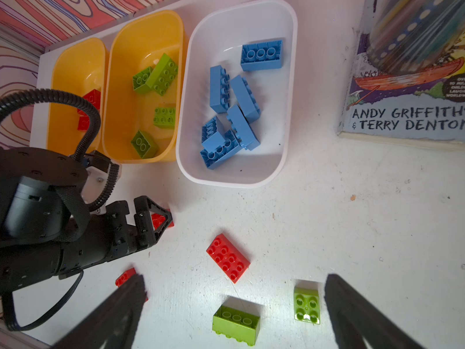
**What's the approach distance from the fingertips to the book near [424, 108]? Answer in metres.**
0.170 metres.

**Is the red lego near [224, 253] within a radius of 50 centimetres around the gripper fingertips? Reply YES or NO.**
YES

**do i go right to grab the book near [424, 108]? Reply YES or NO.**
YES

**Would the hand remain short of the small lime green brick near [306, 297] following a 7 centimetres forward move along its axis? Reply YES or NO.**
YES

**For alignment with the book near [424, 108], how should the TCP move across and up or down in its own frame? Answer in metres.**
Right 0.225 metres, up 0.049 metres.

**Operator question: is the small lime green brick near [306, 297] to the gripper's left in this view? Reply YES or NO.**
NO

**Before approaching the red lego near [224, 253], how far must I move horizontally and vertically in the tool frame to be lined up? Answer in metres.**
Left 0.009 metres, down 0.147 metres.

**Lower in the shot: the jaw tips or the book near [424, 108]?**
The jaw tips.

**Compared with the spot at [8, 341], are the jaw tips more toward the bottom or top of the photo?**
Top.

